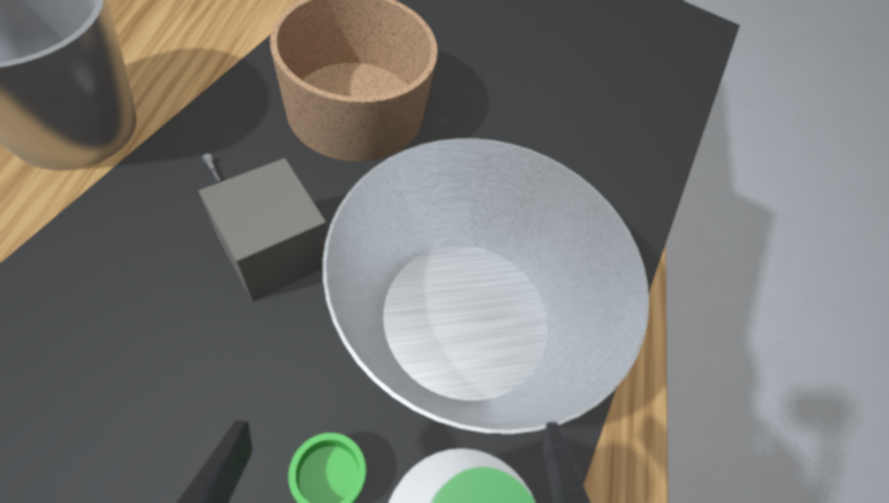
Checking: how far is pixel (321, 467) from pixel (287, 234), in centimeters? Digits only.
10.3
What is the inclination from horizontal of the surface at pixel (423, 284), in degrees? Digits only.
0
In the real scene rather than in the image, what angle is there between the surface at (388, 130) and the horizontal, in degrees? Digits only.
87
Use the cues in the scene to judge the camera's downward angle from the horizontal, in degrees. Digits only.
59
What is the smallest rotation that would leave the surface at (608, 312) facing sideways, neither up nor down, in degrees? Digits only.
23
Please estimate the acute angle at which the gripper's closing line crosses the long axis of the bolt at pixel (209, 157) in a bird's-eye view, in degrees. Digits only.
60
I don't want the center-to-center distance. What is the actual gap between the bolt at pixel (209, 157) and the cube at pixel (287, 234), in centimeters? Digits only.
3.2
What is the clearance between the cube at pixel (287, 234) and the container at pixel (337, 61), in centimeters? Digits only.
3.9
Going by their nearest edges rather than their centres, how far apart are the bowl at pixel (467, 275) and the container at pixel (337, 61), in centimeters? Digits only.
4.5
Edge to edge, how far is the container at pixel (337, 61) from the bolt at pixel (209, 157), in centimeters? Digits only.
4.9
